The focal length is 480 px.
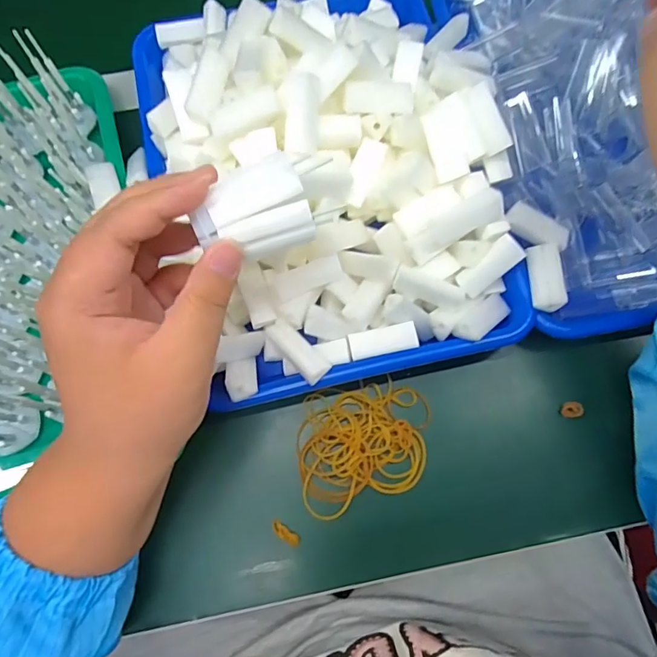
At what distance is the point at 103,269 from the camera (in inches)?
7.90

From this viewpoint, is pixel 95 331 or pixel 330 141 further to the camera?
pixel 330 141

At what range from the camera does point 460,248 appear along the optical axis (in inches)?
12.89

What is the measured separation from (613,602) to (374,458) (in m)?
0.279

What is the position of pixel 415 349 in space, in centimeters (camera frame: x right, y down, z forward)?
(5.8, 1.4, 31.7)

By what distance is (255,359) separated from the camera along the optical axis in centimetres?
33.5

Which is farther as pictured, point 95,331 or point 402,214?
point 402,214

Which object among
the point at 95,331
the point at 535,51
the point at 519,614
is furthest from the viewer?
the point at 519,614

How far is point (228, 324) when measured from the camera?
331 mm

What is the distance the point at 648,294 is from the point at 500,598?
0.926 ft

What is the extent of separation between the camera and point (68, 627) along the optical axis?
23.0 cm

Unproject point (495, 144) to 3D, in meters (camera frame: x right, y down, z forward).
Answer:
(0.111, -0.123, 0.318)

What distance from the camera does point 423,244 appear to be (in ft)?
1.047

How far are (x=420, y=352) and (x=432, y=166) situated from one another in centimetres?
12.3

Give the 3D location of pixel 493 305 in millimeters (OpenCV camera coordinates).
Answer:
(114, -16, 329)

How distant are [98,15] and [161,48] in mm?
155

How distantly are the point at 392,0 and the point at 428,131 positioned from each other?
0.538 feet

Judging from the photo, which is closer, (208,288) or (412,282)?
(208,288)

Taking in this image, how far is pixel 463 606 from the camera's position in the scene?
1.371 feet

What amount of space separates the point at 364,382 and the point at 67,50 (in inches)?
16.92

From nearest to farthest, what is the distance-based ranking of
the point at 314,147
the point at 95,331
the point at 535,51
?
the point at 95,331 → the point at 314,147 → the point at 535,51

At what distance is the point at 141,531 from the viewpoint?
0.259 metres

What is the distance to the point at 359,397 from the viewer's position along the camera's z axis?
13.13 inches
